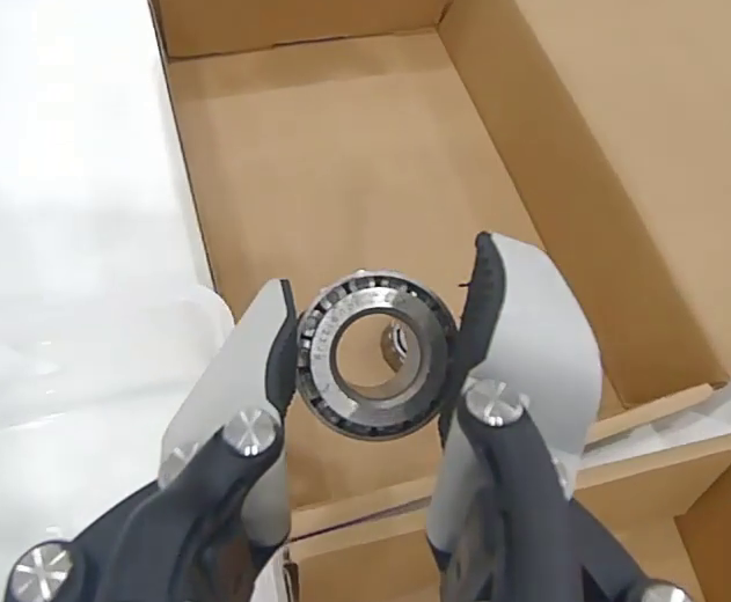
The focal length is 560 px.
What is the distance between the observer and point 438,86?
37.6 cm

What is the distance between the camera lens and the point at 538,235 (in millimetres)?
338

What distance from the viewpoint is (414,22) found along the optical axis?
0.386 meters

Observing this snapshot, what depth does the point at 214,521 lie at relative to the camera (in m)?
0.077

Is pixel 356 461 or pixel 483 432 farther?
pixel 356 461

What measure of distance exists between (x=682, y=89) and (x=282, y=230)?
0.781 ft

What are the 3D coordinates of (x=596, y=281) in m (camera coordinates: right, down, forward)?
(0.125, -0.011, 0.305)

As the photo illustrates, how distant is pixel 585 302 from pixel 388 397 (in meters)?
0.224

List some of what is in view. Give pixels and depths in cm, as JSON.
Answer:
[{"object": "tapered roller bearing", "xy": [338, 390], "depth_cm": 12.0}]

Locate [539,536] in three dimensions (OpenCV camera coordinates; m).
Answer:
(0.021, 0.029, 0.069)

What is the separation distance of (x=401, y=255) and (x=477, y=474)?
24.3 cm

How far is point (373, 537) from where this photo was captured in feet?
0.663

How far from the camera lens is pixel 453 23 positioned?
15.01 inches

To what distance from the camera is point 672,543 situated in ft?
0.908

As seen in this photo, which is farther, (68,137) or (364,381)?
(68,137)

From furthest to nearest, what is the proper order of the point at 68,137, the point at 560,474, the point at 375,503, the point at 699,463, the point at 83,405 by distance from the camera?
the point at 68,137
the point at 83,405
the point at 699,463
the point at 375,503
the point at 560,474

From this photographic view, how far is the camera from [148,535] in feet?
0.235

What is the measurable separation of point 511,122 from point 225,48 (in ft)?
0.637
